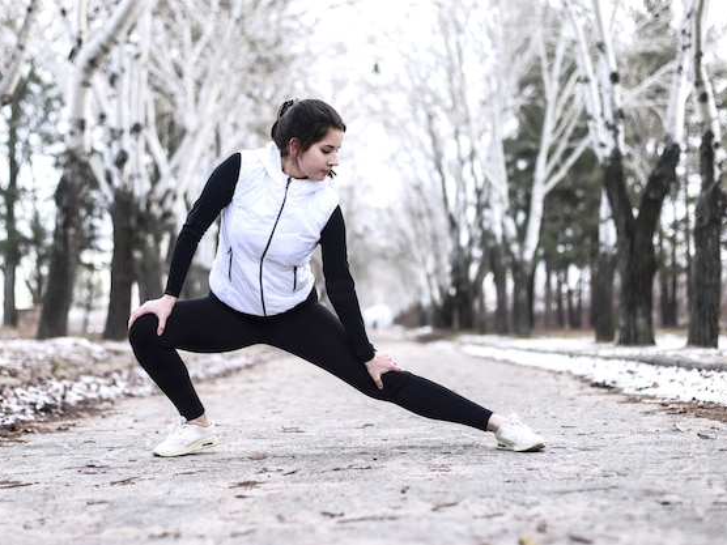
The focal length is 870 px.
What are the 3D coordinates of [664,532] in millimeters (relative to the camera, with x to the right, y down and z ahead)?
(900, 777, 2580)

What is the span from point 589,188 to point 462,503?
34.7 m

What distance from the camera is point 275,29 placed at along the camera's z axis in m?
21.9

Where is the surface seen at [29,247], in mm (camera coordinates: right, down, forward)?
(-13613, -1012, 35658)

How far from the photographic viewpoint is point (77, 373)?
10.1 m

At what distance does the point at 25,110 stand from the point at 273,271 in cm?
3645

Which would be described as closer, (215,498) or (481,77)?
(215,498)

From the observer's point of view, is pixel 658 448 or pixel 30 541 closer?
pixel 30 541

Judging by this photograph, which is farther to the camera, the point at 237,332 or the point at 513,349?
the point at 513,349

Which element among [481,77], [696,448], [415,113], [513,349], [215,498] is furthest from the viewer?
[415,113]

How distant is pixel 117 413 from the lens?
7.81m

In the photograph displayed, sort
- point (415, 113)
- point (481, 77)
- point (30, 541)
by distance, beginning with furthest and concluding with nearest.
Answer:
point (415, 113), point (481, 77), point (30, 541)

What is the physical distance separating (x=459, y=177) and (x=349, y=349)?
98.2 ft

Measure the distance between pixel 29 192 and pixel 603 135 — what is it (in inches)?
1117

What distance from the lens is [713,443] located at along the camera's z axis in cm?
445

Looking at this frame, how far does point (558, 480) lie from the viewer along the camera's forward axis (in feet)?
11.4

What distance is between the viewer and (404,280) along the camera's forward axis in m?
76.8

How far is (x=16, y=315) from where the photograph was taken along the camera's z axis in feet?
114

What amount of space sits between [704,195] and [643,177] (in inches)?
532

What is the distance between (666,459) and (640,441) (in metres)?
0.74

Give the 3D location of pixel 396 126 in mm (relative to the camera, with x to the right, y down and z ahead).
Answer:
(1377, -6042, 35825)

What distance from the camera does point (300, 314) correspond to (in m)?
4.53

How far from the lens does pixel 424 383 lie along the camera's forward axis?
4515 mm
